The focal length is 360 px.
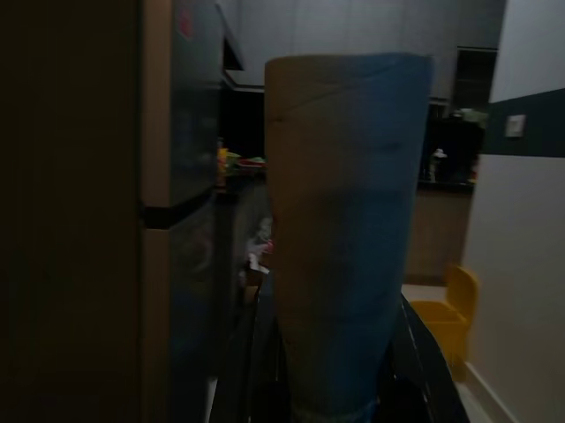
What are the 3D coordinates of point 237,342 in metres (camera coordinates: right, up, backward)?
(-0.010, -0.027, -0.072)

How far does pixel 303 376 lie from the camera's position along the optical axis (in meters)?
0.069

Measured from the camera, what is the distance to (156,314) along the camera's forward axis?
63.3cm

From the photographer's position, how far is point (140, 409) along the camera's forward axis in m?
0.666

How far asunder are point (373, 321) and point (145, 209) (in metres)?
0.585

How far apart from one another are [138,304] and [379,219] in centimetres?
64.2

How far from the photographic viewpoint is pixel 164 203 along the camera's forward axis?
598 millimetres

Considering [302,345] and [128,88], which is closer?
[302,345]

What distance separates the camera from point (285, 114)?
2.43 inches

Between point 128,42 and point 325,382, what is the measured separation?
60.5 cm

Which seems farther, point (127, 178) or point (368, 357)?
point (127, 178)

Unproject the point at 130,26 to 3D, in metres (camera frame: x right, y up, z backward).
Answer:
(-0.234, 0.280, -0.533)

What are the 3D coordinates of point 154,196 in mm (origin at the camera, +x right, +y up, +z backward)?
(-216, 26, -590)

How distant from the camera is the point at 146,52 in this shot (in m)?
0.544

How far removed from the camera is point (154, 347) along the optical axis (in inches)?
25.41

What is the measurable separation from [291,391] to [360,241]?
34 mm

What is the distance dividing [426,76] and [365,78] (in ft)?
0.049

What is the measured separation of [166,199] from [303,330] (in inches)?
22.35

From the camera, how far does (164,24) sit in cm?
53.9

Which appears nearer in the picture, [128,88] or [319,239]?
[319,239]

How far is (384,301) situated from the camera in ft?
0.211
